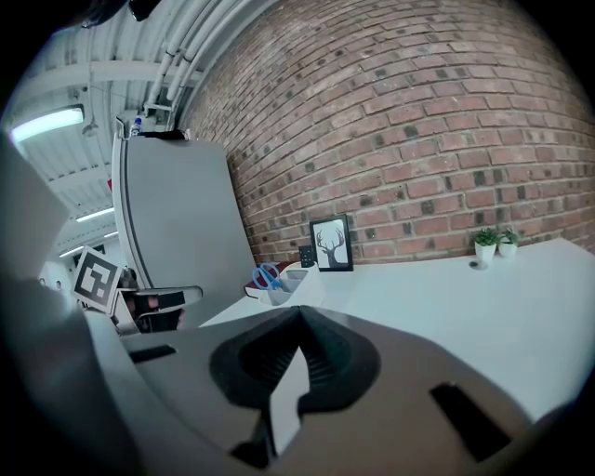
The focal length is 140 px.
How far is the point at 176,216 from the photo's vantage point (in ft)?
1.504

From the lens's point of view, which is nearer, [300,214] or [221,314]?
[221,314]

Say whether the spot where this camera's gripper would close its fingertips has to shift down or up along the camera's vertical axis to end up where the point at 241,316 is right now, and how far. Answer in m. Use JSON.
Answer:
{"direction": "down", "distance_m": 0.191}

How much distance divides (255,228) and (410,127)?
822 mm

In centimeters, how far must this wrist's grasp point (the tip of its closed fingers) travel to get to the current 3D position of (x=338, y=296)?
30.6

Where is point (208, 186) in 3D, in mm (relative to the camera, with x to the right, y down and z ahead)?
(-439, -248, 585)

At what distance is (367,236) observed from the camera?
46.7 centimetres

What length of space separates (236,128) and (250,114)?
0.443ft

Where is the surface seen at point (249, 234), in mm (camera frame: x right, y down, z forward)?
(-309, -19, 838)

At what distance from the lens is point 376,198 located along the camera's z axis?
416mm

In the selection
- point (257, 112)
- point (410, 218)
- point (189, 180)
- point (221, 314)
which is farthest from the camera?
point (257, 112)

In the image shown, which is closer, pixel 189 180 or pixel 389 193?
pixel 389 193

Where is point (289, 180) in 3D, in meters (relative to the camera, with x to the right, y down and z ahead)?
(-0.043, -0.245, 0.576)

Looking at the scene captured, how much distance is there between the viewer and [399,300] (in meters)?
0.269

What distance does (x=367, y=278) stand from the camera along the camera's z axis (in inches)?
15.97

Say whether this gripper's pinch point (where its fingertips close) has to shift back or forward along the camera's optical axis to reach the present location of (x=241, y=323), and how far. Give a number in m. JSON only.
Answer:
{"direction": "back", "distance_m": 0.034}

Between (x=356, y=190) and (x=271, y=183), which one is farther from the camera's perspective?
(x=271, y=183)

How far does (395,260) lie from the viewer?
43.1 centimetres

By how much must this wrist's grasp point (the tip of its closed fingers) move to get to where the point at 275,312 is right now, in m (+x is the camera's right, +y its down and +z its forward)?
(-0.010, 0.000, -0.015)

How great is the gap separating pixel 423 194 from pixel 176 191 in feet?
2.962

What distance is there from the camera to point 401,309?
24.5cm

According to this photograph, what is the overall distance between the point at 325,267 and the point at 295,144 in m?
0.511

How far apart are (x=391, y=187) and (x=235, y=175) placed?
808 mm

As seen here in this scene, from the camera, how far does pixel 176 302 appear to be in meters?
0.151

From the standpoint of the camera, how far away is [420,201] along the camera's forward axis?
342 mm

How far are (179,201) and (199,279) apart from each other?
340 mm

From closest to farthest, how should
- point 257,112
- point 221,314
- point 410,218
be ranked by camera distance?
point 410,218
point 221,314
point 257,112
